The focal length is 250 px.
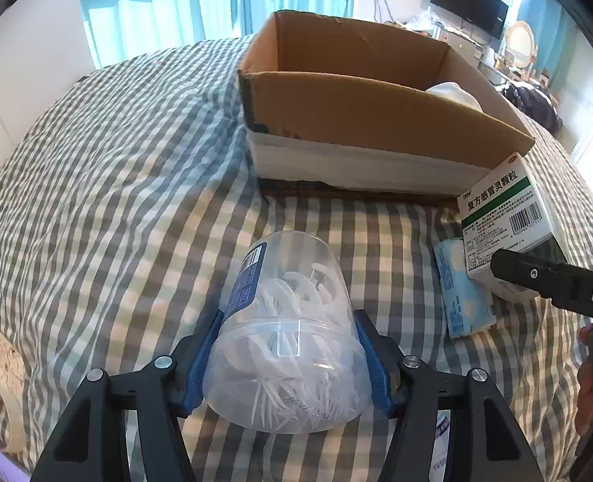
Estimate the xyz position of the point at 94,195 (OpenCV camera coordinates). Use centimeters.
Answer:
(-16.6, -4.0, 15.2)

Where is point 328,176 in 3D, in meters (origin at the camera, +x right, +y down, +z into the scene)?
(0.023, -0.045, 0.168)

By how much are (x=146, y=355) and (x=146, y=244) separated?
6.7 cm

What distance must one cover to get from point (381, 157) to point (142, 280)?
0.17 meters

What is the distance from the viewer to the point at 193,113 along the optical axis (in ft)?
0.73

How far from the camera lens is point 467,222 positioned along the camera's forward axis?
0.502 ft

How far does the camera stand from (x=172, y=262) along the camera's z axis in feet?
0.44

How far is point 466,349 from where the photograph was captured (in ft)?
0.45

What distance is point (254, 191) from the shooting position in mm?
184

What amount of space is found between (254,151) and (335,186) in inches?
2.52

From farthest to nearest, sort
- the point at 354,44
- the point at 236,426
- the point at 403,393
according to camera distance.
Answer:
the point at 354,44 > the point at 236,426 > the point at 403,393

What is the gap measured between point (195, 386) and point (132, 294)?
0.261 feet

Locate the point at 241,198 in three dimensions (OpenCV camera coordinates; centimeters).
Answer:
(-4.0, -3.1, 17.5)

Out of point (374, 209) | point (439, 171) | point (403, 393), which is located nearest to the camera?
point (403, 393)

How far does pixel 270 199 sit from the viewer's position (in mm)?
194

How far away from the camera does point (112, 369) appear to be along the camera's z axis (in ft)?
0.32

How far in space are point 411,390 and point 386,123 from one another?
13.0cm

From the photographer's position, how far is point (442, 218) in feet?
0.64

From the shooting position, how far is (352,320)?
9.8cm

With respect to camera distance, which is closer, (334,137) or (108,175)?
(334,137)

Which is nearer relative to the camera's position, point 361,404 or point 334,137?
point 361,404

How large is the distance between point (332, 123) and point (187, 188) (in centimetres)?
10.5

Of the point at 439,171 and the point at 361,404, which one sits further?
the point at 439,171
